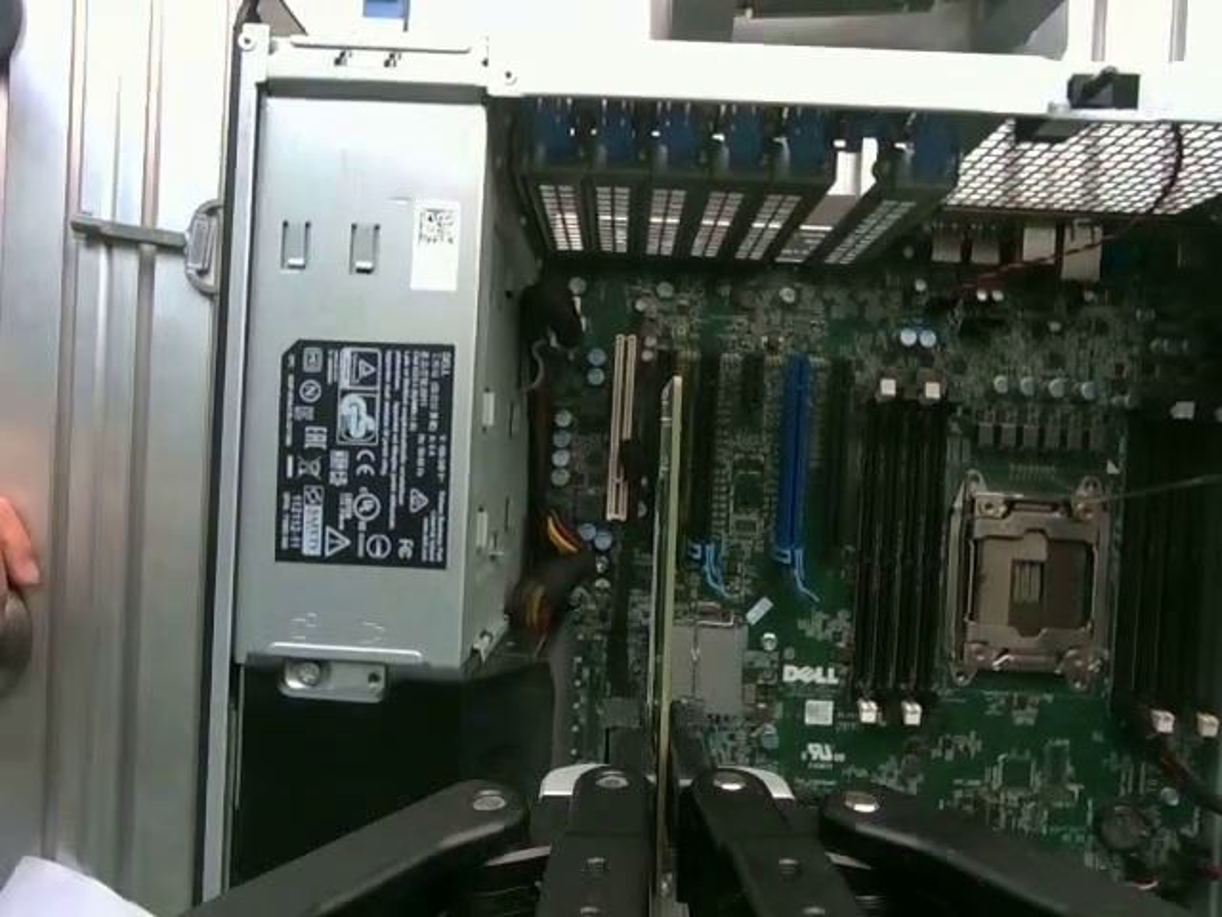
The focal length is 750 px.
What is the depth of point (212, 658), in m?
0.21
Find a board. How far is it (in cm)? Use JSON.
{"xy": [915, 765], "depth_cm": 35.8}
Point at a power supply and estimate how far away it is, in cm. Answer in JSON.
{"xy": [363, 383], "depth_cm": 21.6}
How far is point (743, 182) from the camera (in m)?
0.26
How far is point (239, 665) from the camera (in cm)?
21.9
